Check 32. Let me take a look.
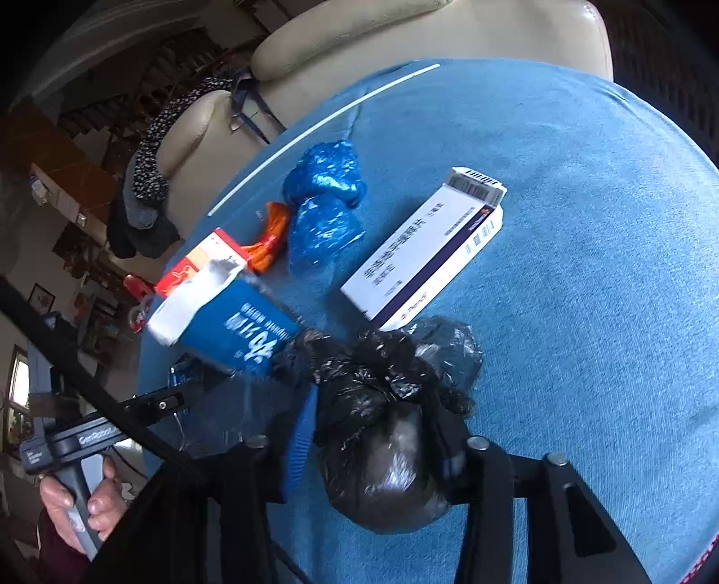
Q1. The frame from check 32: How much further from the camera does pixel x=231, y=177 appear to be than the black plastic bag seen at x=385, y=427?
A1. 25.1 inches more distance.

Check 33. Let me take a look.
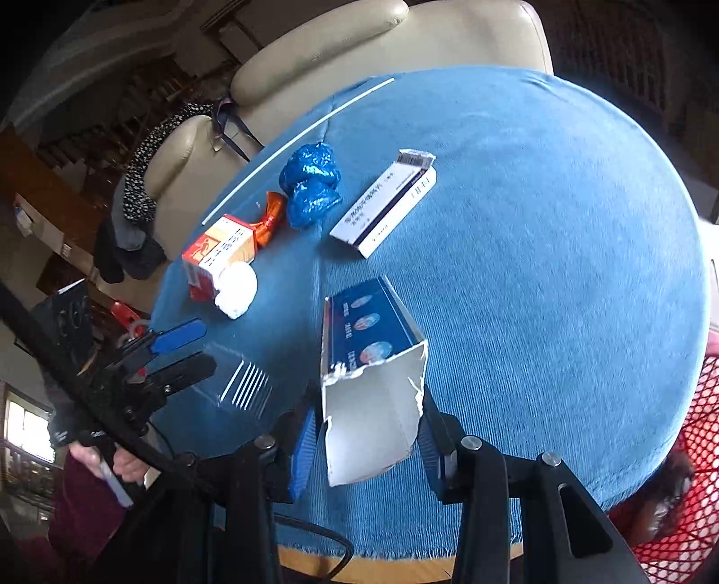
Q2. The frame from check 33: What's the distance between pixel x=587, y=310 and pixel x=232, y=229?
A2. Just about 13.0 inches.

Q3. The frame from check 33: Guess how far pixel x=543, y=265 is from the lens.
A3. About 5.9 inches from the camera.

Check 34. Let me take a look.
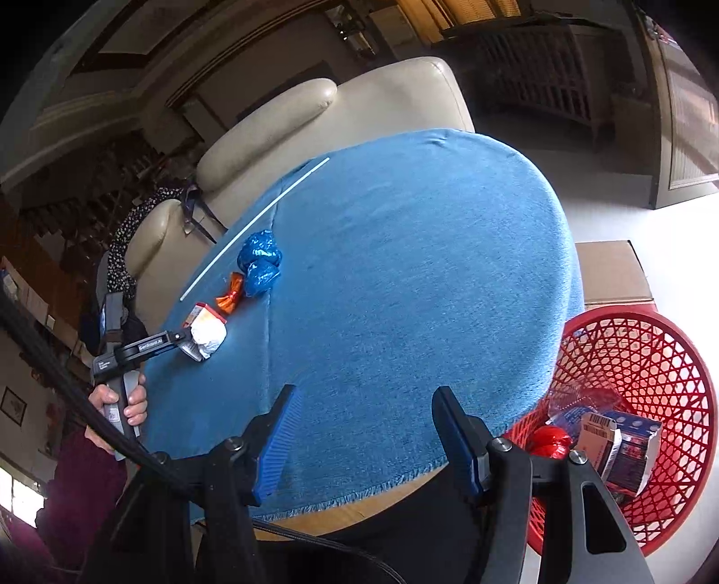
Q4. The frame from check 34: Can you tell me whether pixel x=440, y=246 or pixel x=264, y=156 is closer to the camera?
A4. Looks like pixel x=440, y=246.

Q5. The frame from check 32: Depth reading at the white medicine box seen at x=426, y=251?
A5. Estimated at 5.9 inches.

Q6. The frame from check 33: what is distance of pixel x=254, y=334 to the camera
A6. I'd say 9.8 inches.

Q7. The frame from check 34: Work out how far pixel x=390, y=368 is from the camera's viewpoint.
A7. Around 8.6 inches.

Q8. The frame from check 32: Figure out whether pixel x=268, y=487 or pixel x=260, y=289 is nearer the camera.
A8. Pixel x=268, y=487 is closer to the camera.

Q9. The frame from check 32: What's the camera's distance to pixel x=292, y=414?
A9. 3.5 inches.

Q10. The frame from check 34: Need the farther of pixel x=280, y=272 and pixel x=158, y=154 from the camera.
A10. It would be pixel x=158, y=154.

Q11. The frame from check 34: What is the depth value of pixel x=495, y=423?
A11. Close to 6.0 inches.

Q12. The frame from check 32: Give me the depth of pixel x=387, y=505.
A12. Depth: 3.0 inches.

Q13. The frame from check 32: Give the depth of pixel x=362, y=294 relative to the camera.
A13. It's about 6.3 inches away.

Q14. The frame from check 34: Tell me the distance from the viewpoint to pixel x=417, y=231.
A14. Pixel x=417, y=231 sits about 11.9 inches away.

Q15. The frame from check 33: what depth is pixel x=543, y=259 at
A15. Roughly 5.9 inches.

